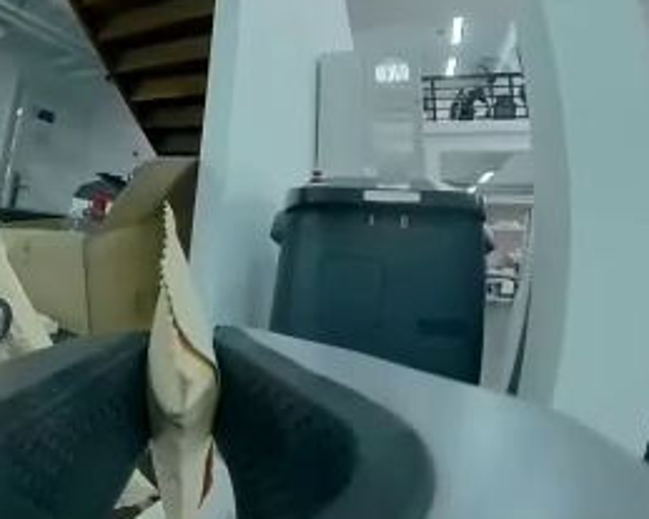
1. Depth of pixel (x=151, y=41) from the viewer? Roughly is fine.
2.0 m.
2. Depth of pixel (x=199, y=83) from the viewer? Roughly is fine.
2.2 m.
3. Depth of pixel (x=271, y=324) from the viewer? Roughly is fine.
1.1 m.
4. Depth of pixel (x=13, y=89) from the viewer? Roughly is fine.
2.4 m.
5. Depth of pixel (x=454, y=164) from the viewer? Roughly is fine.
6.7 m.
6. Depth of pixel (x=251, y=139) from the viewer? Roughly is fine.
1.1 m.
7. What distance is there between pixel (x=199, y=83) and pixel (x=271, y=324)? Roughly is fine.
1.9 m.
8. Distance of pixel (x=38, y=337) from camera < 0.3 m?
Yes.
